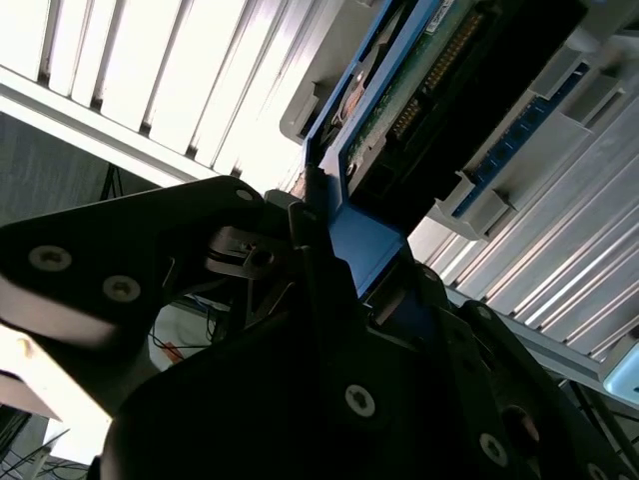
the depth at the spot at (92, 172)? Roughly is fine.

1156 millimetres

How far back from the spot at (403, 331) is the spot at (89, 118) along the optical axis? Roughly is fine.

201 millimetres

What distance separates the spot at (307, 249) from the camera? Roughly is fine.

95 millimetres

The spot at (292, 176) — depth? Roughly is fine.

330 millimetres

What is the distance between the camera and the spot at (260, 162)? Roughly is fine.

327 millimetres

Could you work out the distance between the spot at (292, 176) and the spot at (172, 351)? Roughly is fine.

1238 millimetres

Less than 580 millimetres from the camera: is that where the spot at (172, 351) is?

no

